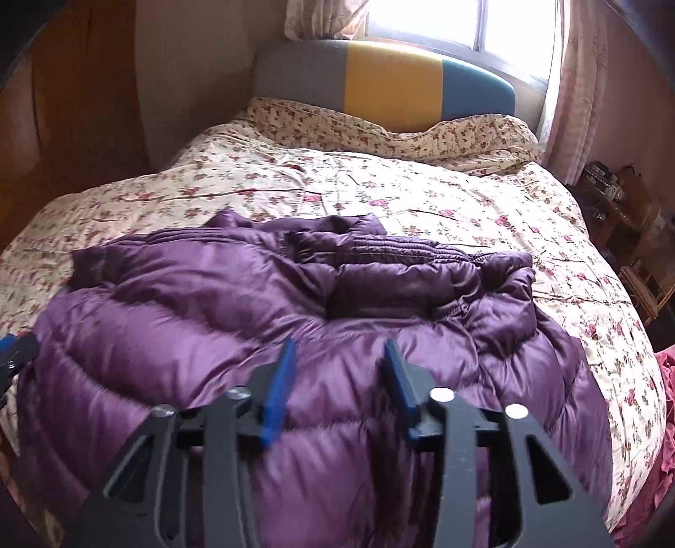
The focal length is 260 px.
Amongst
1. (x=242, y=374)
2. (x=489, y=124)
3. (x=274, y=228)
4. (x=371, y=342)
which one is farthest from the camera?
(x=489, y=124)

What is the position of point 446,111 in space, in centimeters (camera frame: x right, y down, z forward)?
(43.9, -68.8, 80.6)

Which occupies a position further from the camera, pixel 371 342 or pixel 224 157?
pixel 224 157

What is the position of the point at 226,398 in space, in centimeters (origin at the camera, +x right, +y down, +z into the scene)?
(-3.6, 3.8, 7.3)

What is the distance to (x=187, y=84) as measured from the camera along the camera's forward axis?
0.974 meters

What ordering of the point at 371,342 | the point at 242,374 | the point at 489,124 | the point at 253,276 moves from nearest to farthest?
the point at 242,374, the point at 371,342, the point at 253,276, the point at 489,124

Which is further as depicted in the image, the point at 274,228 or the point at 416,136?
the point at 416,136

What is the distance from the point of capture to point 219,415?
64 millimetres

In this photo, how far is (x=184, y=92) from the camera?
1.011m

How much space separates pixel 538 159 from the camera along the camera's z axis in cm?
78.2

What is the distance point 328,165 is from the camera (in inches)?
22.36

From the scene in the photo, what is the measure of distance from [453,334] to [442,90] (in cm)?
106.6

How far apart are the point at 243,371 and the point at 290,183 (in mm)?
331

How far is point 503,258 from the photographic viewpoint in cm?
18.8

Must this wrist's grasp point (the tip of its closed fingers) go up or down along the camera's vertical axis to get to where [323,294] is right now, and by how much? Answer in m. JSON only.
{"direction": "up", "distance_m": 0.028}

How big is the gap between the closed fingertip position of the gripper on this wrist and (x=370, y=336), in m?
0.024

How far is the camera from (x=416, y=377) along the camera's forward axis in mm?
88

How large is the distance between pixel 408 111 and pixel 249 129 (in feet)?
1.968

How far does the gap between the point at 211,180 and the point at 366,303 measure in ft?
1.212

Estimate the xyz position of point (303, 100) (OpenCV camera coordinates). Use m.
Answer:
(-0.130, -0.702, 0.819)

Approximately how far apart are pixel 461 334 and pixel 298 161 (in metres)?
0.577

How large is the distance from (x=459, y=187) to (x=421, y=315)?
1.196 ft

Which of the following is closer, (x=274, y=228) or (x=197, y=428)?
(x=197, y=428)

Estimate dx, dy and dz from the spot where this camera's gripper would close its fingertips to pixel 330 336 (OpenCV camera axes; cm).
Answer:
(-0.5, -0.5, 2.1)

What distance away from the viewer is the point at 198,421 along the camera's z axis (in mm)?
65

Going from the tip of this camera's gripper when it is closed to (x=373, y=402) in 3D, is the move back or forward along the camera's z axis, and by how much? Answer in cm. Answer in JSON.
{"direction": "back", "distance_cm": 2.0}

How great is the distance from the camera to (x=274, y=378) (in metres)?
0.090
